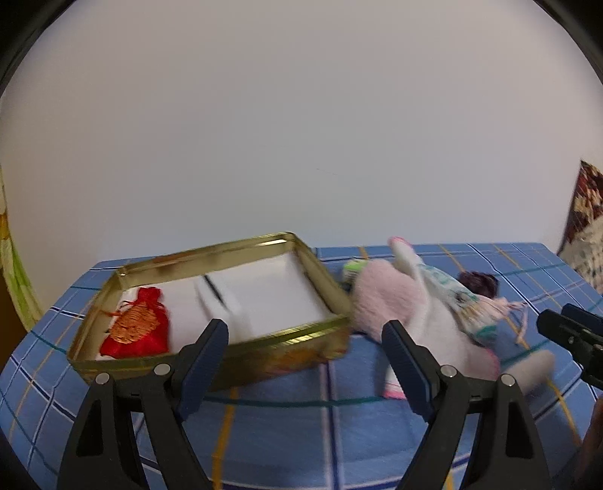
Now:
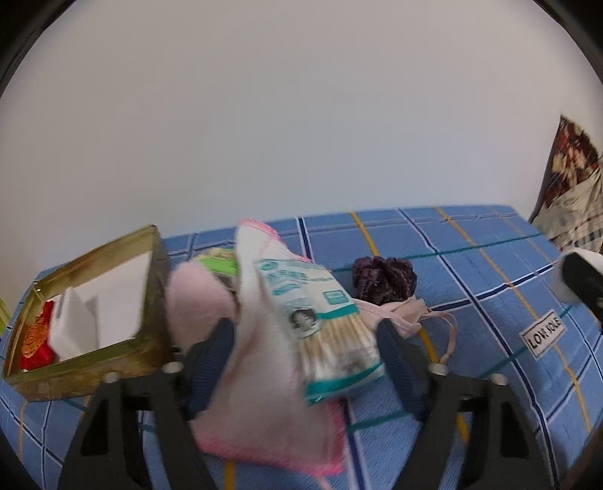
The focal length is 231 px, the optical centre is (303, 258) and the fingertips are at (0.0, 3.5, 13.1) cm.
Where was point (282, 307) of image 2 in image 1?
[450, 291]
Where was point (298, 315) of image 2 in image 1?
[462, 294]
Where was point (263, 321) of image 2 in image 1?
[433, 301]
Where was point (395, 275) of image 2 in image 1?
[490, 281]
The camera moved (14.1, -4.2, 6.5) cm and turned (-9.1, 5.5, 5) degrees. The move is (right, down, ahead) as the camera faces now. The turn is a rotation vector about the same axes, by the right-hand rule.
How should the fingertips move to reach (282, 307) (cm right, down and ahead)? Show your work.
Same point in image 1: (450, 291)
Lens distortion: too large to triangulate
Depth by eye: about 14.5 cm
Right of the camera = (x - centre x) * depth / focal length = (282 - 303) * 14.5 / 231 = -1.3 cm
Down from the camera = (y - centre y) * depth / focal length = (307 - 258) * 14.5 / 231 = 3.1 cm
From the fingertips = (right, down, depth) - fingertips = (-1.3, 3.1, 14.5) - (0.0, 3.5, 13.1) = (-1.3, -0.4, 1.4) cm
Between the fingers? no
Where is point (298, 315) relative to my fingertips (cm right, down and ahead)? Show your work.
Same point in image 1: (462, 294)
Lens distortion: too large to triangulate
Depth by eye: about 14.1 cm
Right of the camera = (x - centre x) * depth / focal length = (298 - 303) * 14.1 / 231 = -0.3 cm
Down from the camera = (y - centre y) * depth / focal length = (315 - 258) * 14.1 / 231 = 3.5 cm
From the fingertips = (right, down, depth) - fingertips = (-0.3, 3.5, 14.1) - (0.0, 3.5, 13.1) = (-0.3, 0.0, 1.0) cm
Between the fingers? maybe
